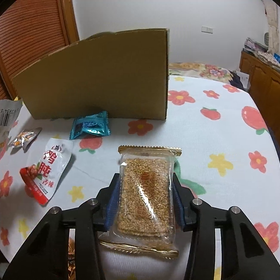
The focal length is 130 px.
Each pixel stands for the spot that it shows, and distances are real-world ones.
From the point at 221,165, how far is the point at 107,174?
0.129 m

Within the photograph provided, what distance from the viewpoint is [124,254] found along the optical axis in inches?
3.09

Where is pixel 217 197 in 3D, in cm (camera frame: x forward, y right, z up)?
(10.6, 7.6, -5.6)

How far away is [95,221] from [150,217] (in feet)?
0.137

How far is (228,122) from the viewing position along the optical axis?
6.74 inches

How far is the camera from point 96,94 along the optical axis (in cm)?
16.9

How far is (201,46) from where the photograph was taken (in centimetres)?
140.5

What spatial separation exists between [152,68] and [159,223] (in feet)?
0.474

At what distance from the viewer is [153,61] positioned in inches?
4.76

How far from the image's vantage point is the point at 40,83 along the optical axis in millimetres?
158

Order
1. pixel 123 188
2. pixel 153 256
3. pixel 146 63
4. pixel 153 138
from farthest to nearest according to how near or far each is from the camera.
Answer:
1. pixel 153 138
2. pixel 146 63
3. pixel 123 188
4. pixel 153 256

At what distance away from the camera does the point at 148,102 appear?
0.166 m

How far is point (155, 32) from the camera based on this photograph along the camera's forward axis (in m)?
0.095

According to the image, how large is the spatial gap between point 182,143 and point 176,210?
3.71 inches

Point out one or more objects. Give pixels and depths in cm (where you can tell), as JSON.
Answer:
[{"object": "teal packet", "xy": [90, 127], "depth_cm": 17.4}, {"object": "box", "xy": [105, 77], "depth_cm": 14.5}, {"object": "clear sesame candy pack", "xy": [146, 163]}]

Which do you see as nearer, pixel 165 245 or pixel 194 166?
pixel 165 245

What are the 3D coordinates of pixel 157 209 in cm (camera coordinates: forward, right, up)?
(8.8, 1.3, -5.1)
